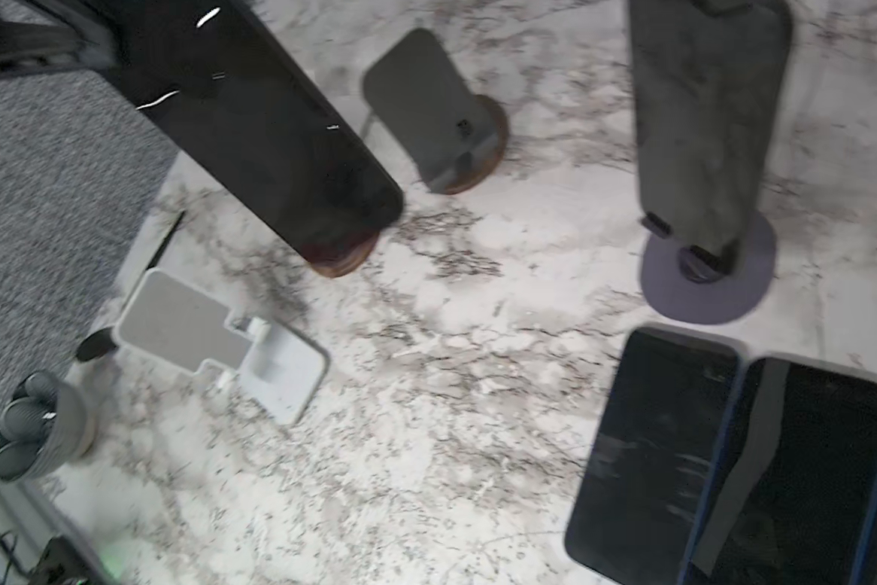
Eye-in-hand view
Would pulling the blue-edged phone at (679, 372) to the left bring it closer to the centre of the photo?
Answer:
yes
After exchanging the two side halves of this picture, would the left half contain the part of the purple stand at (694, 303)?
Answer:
yes
